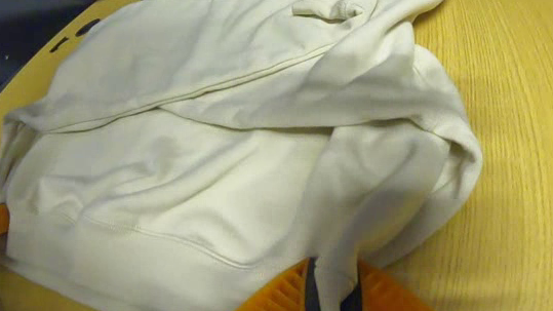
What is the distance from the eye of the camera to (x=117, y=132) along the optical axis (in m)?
0.261

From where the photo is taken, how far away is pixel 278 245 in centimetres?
16.1

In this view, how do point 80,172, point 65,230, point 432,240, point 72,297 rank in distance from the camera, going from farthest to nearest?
point 80,172
point 65,230
point 72,297
point 432,240

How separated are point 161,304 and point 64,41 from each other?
59.0 cm

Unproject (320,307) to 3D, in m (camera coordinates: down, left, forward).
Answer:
(0.061, -0.013, 0.104)

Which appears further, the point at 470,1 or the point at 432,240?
the point at 470,1

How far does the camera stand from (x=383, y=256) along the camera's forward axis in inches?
5.66

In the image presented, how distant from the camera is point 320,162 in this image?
177 millimetres

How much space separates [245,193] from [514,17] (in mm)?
288

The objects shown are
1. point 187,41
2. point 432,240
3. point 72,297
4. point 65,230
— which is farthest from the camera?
point 187,41

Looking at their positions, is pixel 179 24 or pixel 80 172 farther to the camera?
pixel 179 24

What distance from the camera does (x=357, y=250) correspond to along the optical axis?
0.459 feet

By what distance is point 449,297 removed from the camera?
125 mm

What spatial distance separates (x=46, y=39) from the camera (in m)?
0.576

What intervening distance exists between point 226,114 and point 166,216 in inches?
3.56

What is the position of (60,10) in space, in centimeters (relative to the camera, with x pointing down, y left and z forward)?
(-34.5, 50.8, 56.1)

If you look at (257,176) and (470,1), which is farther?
(470,1)

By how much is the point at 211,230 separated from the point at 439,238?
4.73 inches

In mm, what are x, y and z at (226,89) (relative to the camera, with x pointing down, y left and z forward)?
(-57, 40, 250)

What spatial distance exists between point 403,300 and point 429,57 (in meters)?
0.181

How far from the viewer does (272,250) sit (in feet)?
0.526

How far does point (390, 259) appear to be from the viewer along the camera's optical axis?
5.62 inches

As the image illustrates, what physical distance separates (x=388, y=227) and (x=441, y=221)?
0.093 feet
